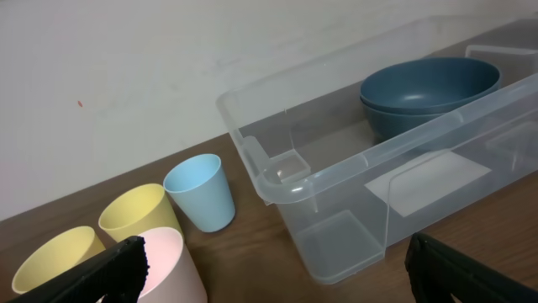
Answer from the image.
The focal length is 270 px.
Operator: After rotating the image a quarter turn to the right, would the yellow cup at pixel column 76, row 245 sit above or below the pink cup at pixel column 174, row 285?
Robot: Above
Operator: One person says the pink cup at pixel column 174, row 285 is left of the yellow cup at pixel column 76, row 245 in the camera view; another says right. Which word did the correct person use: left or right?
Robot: Right
